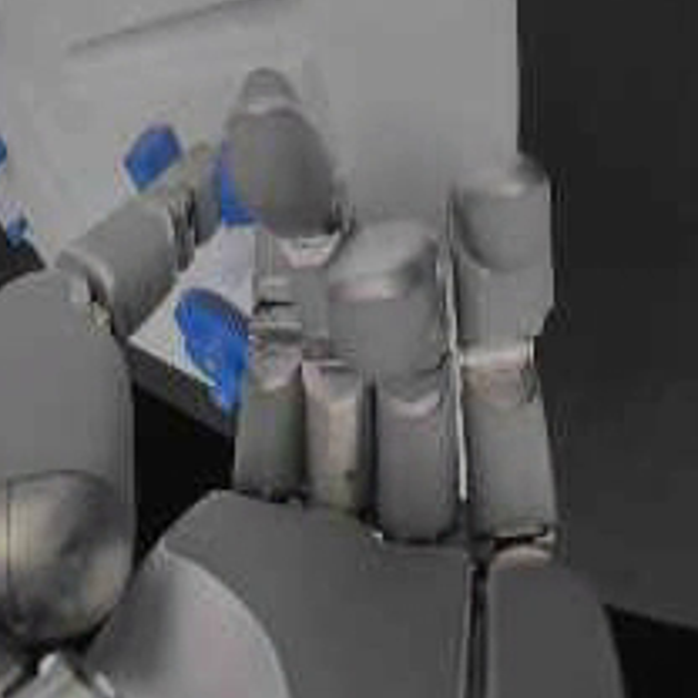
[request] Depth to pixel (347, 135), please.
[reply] Roughly 12.3 centimetres from the viewpoint.
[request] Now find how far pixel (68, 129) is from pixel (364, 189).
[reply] Roughly 14.5 centimetres in a straight line.
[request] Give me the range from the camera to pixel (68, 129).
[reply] Roughly 17.1 centimetres.
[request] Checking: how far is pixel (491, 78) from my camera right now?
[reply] Depth: 9.7 centimetres.
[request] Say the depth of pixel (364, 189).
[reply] About 13.4 centimetres from the camera.
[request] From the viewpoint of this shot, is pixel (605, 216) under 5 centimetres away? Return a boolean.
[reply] false
